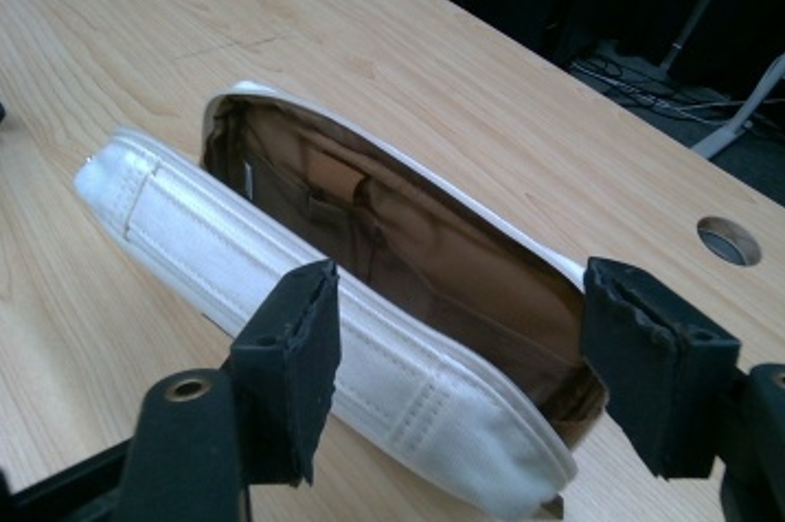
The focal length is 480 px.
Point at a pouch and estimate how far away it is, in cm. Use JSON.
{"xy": [470, 391], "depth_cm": 13.0}
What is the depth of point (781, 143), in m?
1.867
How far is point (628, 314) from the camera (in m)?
0.081
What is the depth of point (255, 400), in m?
0.067
